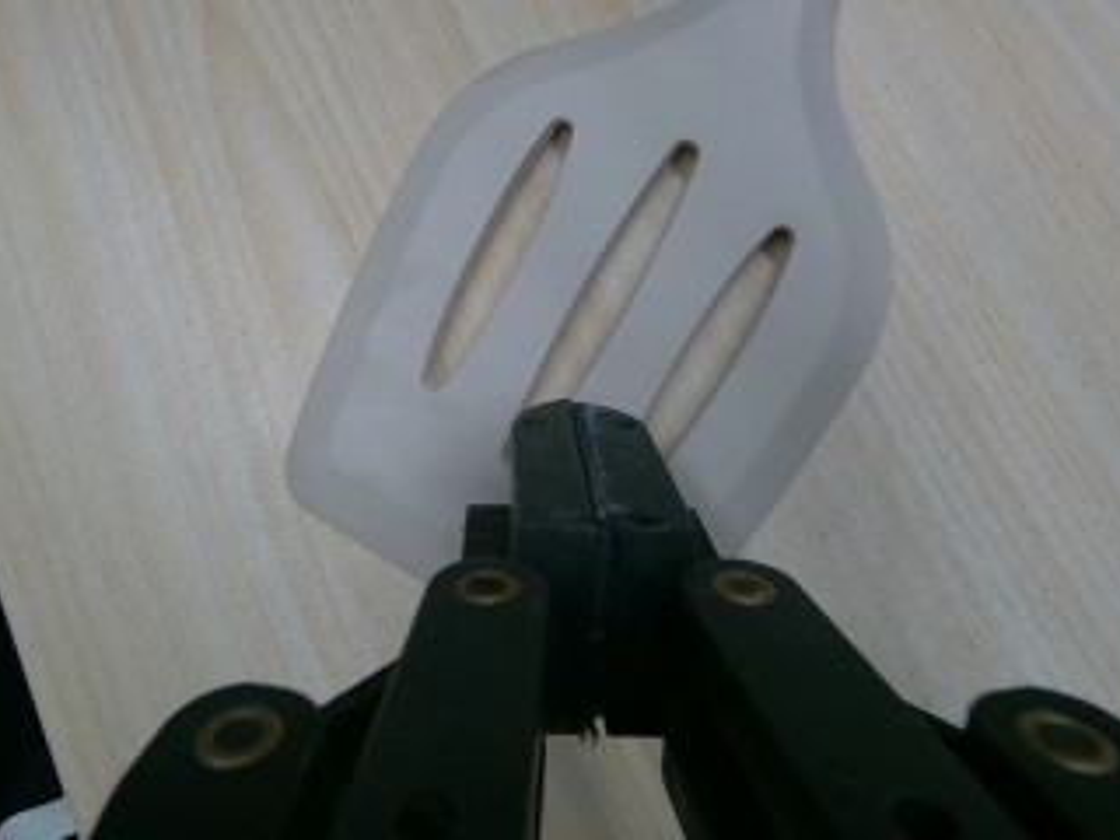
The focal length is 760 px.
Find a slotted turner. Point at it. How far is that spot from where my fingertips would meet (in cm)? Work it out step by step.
Where the fingertips would meet: at (566, 463), depth ≈ 11.2 cm
Slotted turner: at (694, 89), depth ≈ 12.5 cm
Ahead = object depth - fingertip depth = 12.5 - 11.2 = 1.3 cm
Right of the fingertips ≈ 2.2 cm
Down from the fingertips ≈ -6.1 cm
Straight-line distance = sqrt(ahead^2 + right^2 + down^2) = sqrt(1.3^2 + 2.2^2 + (-6.1)^2) = 6.6 cm
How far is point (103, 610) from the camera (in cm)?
11.7
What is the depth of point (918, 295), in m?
0.116
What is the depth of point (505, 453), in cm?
10.3
